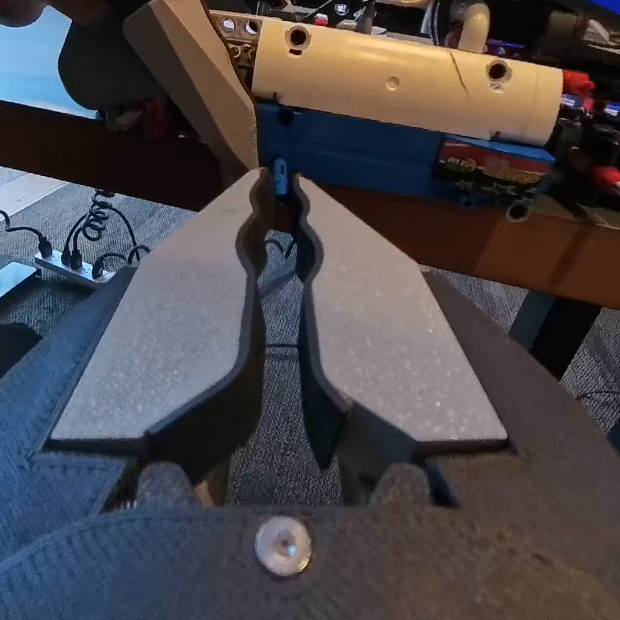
Prompt: distance from camera to the surface at (519, 13)? No need to be exact.
Response: 15 cm.

Prompt: Find the depth of the power strip @ (65, 270). No need to be exact.
Response: 107 cm.

Prompt: Need to know the nearer one: the car @ (406, 80) or the surface at (287, 275).
Response: The car @ (406, 80).

Prompt: What distance separates the power strip @ (65, 270) from the car @ (406, 80)? No need to be exact.
Response: 112 cm.

